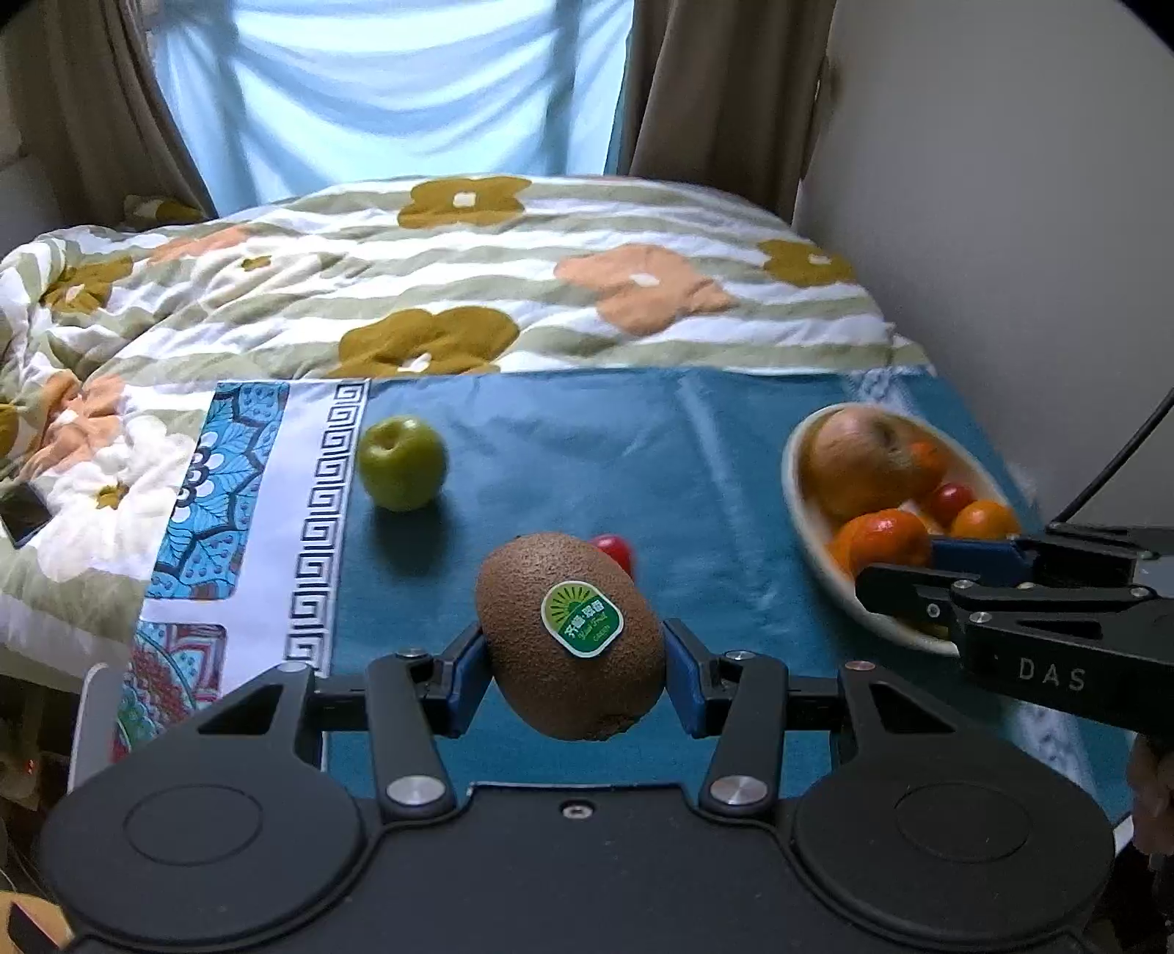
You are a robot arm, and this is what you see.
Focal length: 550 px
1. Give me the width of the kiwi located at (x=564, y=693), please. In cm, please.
4.4 cm
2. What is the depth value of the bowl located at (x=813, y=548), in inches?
11.1 in
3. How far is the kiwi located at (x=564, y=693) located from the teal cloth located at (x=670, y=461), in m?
0.251 m
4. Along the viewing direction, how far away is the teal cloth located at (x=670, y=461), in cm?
35.8 cm
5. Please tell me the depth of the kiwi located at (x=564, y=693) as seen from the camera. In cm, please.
12.8 cm
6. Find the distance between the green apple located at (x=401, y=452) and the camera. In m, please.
0.285 m
